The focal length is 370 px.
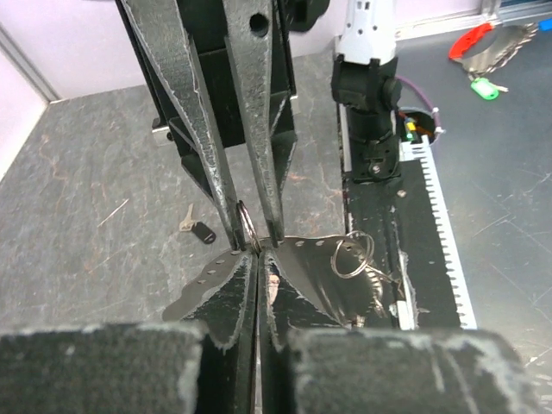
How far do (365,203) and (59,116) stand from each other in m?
0.74

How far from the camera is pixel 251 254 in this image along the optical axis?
134 mm

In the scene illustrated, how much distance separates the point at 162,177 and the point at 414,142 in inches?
16.78

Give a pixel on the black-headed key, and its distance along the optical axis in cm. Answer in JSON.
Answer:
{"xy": [199, 231], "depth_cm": 56.6}

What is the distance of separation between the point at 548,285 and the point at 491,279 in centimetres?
5.6

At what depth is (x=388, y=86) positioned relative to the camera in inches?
19.19

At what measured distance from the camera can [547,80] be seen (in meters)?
0.60

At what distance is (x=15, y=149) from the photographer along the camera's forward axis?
32.13 inches

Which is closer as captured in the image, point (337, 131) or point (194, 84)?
point (194, 84)

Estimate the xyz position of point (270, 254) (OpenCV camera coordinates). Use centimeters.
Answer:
(-0.2, 1.7, 13.4)

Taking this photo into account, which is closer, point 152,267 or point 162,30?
point 162,30

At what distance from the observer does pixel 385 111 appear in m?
0.53

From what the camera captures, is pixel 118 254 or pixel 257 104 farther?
pixel 118 254

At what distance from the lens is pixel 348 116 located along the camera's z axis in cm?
58.0

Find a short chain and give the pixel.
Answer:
(351, 254)

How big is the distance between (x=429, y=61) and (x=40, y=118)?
0.87 meters

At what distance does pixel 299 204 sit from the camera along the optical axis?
55.9 centimetres

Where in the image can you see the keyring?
[246,226]

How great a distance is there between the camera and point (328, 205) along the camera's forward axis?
54.7cm

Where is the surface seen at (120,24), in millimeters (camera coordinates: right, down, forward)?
(-337, -393, 788)
